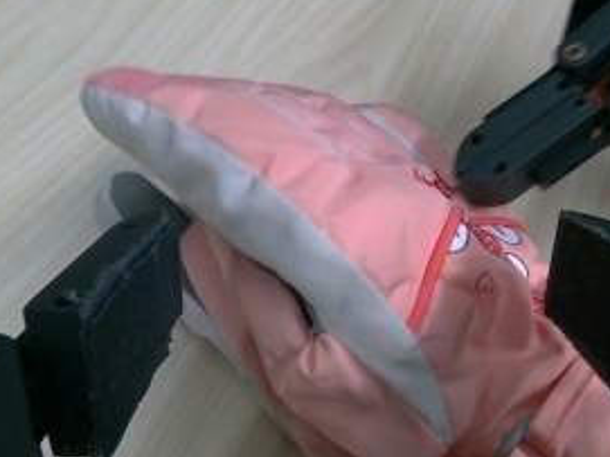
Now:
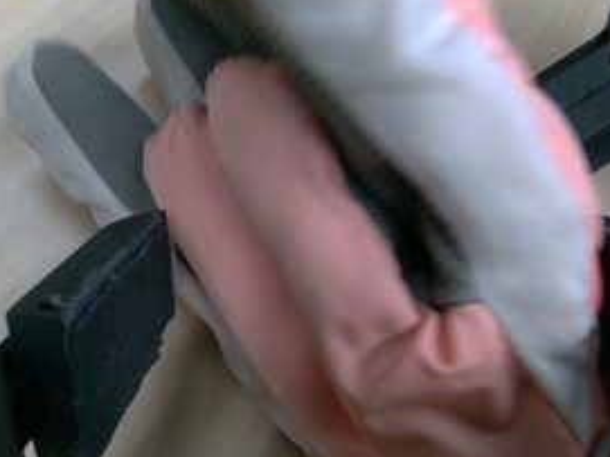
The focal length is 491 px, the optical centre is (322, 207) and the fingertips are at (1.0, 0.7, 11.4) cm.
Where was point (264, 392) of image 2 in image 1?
[255, 392]
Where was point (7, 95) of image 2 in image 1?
[96, 212]
